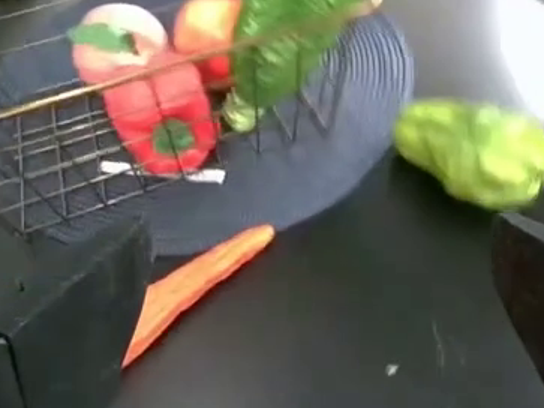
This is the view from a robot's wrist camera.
The gap from the gripper tips to the basket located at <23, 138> is around 0.362 m.
Right now, the red pepper located at <159, 107> is 0.222 m from the gripper tips.
Taken left-right from the claw, the yellow-green fruit is located 0.107 m right.
For the fingertips to be even with the yellow-green fruit, the arm must advance 0.180 m.
